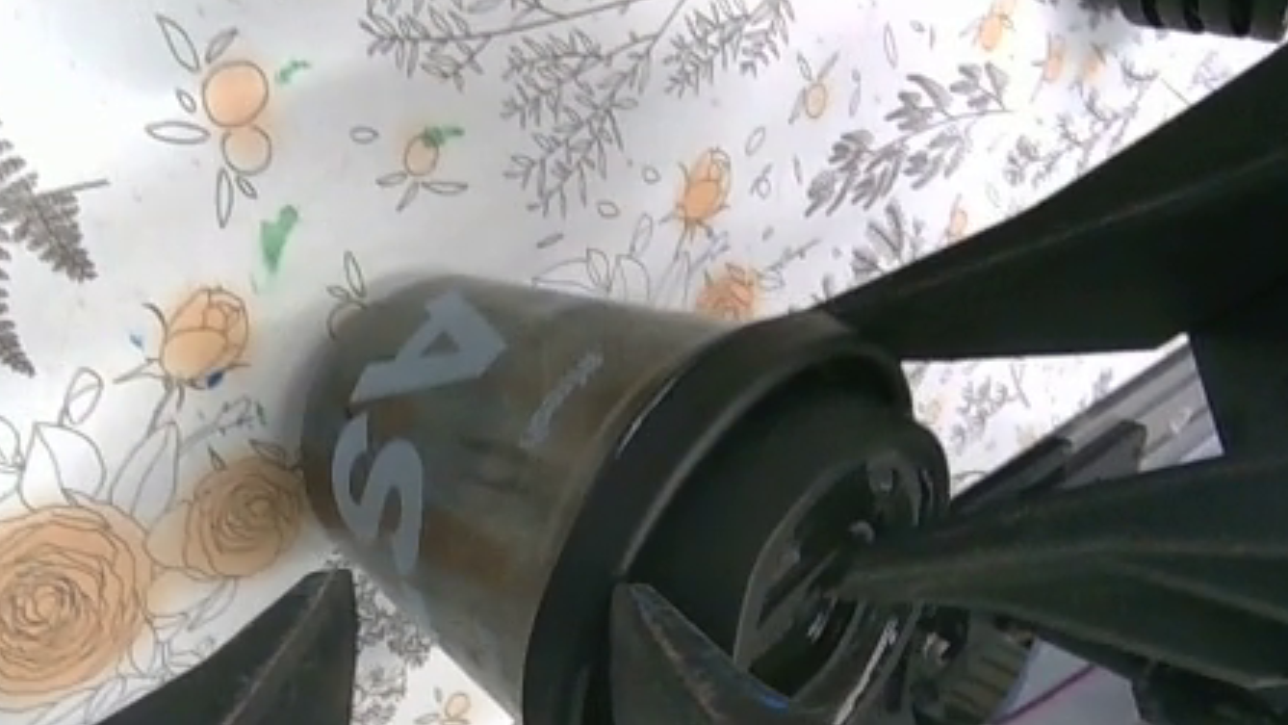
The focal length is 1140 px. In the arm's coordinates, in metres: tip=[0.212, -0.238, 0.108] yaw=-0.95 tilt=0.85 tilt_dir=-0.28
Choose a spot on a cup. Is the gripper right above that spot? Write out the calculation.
Cup: pixel (483, 446)
Where the gripper would land: (159, 427)
Error right in the picture ≈ 0.021 m
Error up in the picture ≈ 0.011 m
Picture right, in the arm's axes = (cos(yaw), sin(yaw)) = (cos(-0.95), sin(-0.95)) = (0.582, -0.813)
Picture up, in the arm's axes = (-sin(yaw), cos(yaw)) = (0.813, 0.582)
Move = error right · picture right + error up · picture up = 0.021 · (0.582, -0.813) + 0.011 · (0.813, 0.582) = (0.021, -0.011) m
Goal = tip + move = (0.212, -0.238) + (0.021, -0.011) = (0.233, -0.249) m
Length of the move = √(0.021² + (-0.011)²) = 0.024 m
Lined up (within 0.02 m)? 0.024 ≥ 0.02, so no
